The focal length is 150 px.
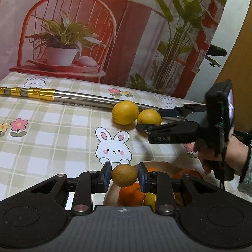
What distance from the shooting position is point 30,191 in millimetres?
65

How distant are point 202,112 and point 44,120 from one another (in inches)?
12.66

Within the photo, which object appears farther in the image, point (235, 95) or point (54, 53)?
point (235, 95)

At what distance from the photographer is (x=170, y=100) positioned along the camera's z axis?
53.4cm

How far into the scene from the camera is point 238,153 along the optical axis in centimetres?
18.5

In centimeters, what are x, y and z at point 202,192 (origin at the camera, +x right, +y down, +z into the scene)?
(4.9, 4.2, 7.7)

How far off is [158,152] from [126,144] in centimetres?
7.4

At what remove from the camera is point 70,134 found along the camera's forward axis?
0.276m

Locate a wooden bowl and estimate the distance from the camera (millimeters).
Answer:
[162,166], 252 millimeters

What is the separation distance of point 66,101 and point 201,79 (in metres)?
1.061

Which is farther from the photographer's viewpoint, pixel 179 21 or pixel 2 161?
pixel 179 21

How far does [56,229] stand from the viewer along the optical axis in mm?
41

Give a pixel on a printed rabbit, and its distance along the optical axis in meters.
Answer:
[113, 147], 0.284 meters

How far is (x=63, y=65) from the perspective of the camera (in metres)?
0.557

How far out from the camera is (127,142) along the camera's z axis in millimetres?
306

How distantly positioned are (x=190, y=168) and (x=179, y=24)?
623 mm

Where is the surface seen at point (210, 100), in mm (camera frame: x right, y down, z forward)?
(111, -35, 166)

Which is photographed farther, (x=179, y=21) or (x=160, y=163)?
(x=179, y=21)

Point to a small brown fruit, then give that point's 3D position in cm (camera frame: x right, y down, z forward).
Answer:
(124, 175), at (-0.2, 4.9, 13.7)

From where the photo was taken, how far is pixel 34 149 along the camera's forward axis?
0.222m

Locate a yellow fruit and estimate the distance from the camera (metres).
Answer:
(149,199), 0.179 metres
